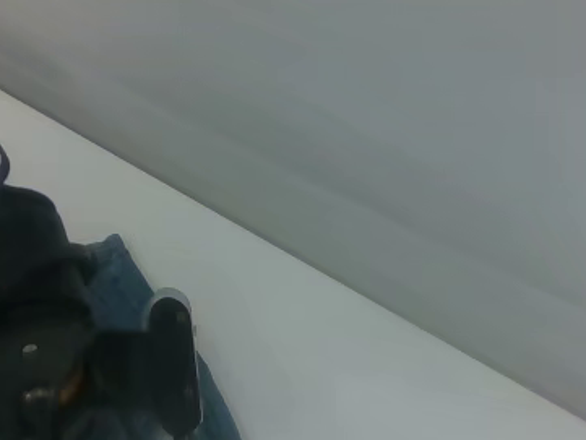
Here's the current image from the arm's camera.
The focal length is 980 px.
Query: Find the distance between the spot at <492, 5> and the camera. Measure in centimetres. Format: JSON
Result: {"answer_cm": 63.0}
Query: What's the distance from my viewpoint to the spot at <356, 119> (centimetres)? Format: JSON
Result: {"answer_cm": 76.9}
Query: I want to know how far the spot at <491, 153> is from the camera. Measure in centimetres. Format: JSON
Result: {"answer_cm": 71.3}
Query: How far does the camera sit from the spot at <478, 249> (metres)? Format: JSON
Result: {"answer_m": 0.788}
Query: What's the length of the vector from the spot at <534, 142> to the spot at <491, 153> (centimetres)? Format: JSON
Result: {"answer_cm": 3.9}
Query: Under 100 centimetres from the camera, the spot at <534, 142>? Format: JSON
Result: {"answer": true}
